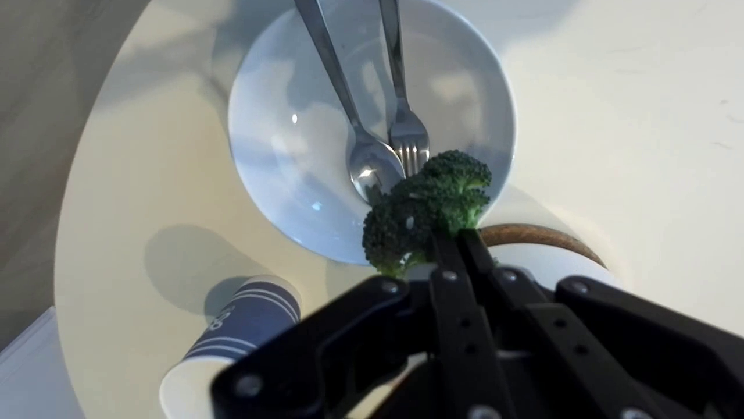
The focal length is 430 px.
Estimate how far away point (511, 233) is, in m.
0.34
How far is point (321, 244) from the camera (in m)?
0.30
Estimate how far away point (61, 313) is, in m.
0.41
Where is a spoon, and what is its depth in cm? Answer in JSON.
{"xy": [373, 164], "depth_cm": 30.3}
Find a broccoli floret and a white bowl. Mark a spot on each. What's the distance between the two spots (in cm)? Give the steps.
Broccoli floret: at (437, 201), depth: about 16.1 cm
White bowl: at (290, 128), depth: about 29.6 cm
Gap across the image: about 9.8 cm
Depth gap = 29.6 - 16.1 = 13.5 cm
Total distance = sqrt(gap across the image^2 + depth gap^2) = sqrt(9.8^2 + 13.5^2) = 16.7 cm
